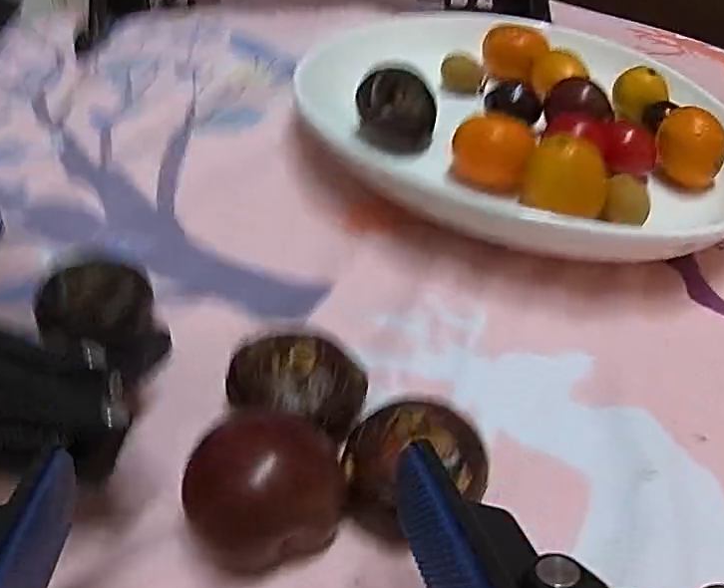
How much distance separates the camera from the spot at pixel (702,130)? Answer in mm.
about 267 millimeters
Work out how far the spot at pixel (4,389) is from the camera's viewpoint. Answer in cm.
about 11.7 centimeters
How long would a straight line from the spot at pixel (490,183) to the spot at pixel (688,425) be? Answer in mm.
about 130 millimeters
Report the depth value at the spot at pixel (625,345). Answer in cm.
about 21.3 centimeters
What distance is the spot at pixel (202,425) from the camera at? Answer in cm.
about 17.9 centimeters
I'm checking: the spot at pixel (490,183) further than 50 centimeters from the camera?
no
